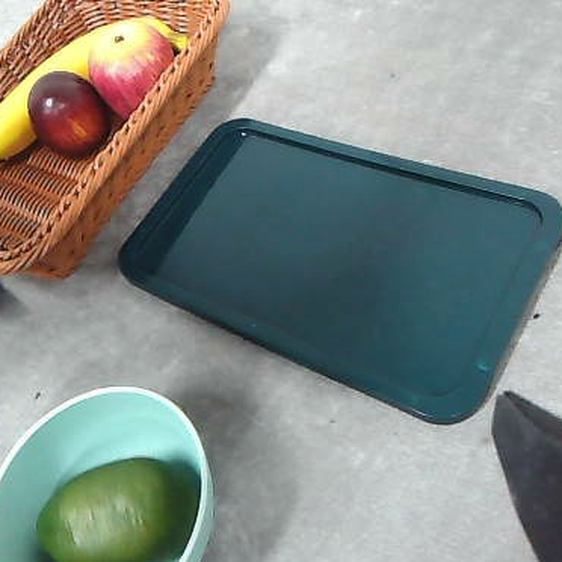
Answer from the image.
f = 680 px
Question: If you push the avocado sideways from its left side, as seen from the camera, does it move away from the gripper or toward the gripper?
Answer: Toward the gripper.

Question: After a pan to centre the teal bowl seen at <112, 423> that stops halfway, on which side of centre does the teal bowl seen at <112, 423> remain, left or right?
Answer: Left.

